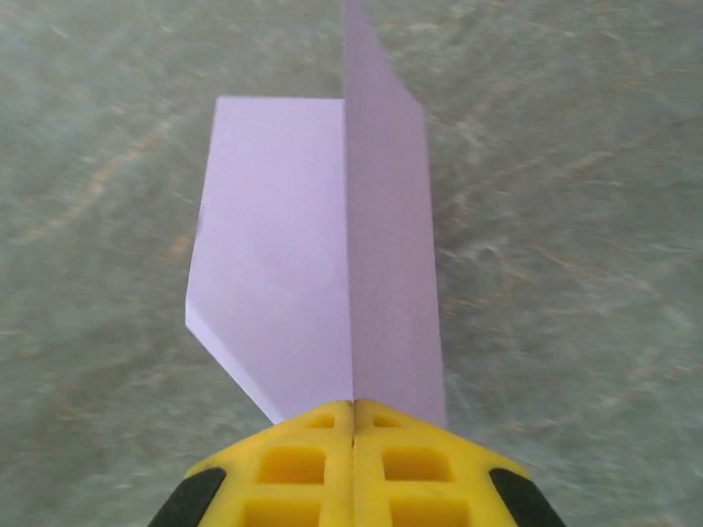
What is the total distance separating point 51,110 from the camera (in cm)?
39.8

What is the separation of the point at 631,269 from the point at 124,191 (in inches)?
13.63

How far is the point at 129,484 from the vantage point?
0.906 ft

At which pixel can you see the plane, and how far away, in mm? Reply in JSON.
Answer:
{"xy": [319, 275], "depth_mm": 163}

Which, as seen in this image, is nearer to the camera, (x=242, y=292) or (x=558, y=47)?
(x=242, y=292)

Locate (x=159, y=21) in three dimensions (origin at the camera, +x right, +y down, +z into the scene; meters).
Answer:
(-0.170, -0.207, 0.368)

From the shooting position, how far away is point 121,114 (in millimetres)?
360

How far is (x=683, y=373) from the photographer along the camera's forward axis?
0.609ft

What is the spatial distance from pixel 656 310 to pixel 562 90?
0.405 ft

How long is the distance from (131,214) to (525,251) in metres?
0.28

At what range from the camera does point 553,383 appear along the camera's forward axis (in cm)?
20.3

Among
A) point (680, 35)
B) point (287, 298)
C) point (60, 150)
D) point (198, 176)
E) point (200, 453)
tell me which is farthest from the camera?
point (60, 150)

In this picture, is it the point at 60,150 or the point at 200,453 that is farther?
the point at 60,150

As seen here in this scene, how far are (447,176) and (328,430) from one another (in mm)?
194

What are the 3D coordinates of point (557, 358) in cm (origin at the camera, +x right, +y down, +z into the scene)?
(9.6, 4.7, 20.4)

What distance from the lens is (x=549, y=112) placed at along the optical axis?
231 mm

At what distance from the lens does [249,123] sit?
0.603ft

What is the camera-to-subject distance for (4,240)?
379mm
